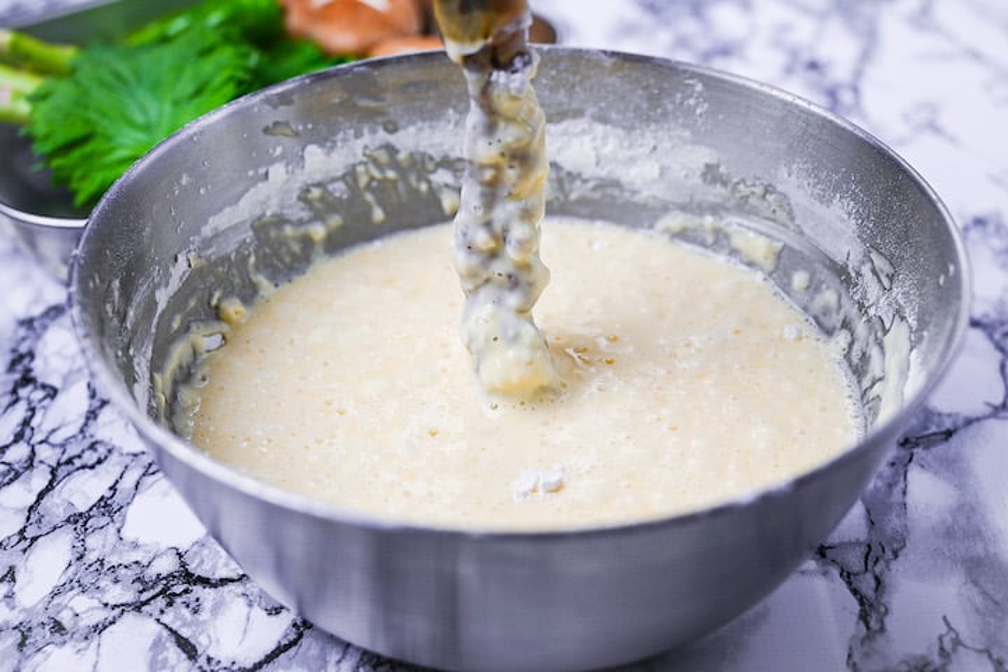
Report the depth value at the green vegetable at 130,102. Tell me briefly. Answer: The estimated depth of the green vegetable at 130,102 from the camera is 0.583m.
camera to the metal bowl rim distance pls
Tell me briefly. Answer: Seen from the camera, the metal bowl rim lies at a depth of 0.356m.
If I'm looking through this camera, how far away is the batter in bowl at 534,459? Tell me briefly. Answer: Relative to the camera, the batter in bowl at 534,459 sits at a depth of 0.450m.
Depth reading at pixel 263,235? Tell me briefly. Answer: Along the camera's viewing axis, pixel 263,235 is 0.523m out.
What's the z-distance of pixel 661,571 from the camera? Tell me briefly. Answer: Pixel 661,571 is at a depth of 0.372m.
